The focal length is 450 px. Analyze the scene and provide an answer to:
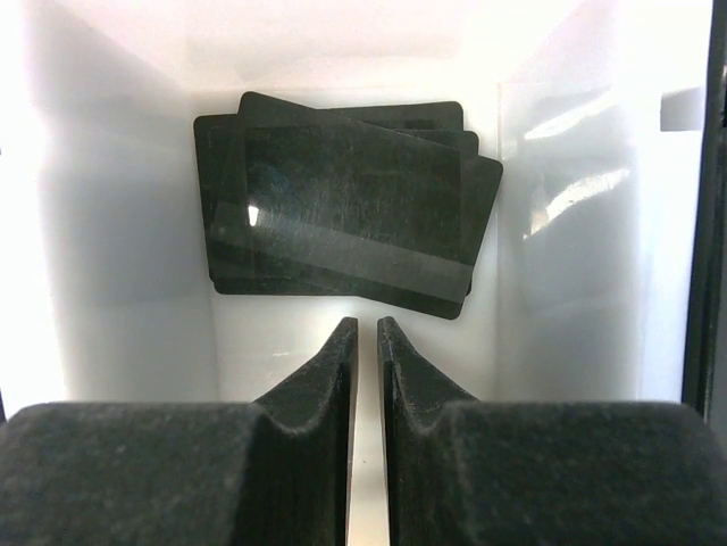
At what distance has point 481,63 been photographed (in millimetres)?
135

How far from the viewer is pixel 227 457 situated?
32 mm

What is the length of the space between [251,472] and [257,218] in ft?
0.403

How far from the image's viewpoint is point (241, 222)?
0.490 feet

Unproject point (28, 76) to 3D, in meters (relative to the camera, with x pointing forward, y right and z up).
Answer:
(0.090, -0.070, 0.041)

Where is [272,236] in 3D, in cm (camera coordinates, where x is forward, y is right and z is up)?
(14.9, -3.3, 1.4)

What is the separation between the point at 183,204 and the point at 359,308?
0.067 meters

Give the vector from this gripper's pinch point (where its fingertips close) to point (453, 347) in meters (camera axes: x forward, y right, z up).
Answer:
(0.007, 0.030, -0.008)

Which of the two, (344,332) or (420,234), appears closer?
(344,332)

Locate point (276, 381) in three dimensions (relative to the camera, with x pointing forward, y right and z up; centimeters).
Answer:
(16.1, -3.4, -3.7)

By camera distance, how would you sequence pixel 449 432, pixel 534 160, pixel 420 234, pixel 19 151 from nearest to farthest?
pixel 449 432 → pixel 19 151 → pixel 534 160 → pixel 420 234

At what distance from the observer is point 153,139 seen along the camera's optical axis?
12.8cm

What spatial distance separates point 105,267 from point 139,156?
0.034 m

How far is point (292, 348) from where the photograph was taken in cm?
15.9

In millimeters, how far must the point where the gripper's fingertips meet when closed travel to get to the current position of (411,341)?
18

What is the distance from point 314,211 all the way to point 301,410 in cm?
8.5

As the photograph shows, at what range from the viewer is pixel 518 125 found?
0.133 meters

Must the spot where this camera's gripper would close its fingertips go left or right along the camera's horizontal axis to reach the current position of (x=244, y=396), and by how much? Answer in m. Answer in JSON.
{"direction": "left", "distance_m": 0.045}

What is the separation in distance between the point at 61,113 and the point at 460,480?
0.112 metres

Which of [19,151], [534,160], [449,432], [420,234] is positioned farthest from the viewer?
[420,234]

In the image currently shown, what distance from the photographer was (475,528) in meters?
0.030

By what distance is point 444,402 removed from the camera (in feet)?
0.260

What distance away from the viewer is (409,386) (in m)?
0.087

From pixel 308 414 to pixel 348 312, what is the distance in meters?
0.085

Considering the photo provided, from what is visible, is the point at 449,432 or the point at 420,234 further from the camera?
the point at 420,234

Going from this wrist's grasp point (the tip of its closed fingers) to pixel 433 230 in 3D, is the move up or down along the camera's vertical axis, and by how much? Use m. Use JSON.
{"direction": "up", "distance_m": 0.032}

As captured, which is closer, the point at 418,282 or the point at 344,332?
the point at 344,332
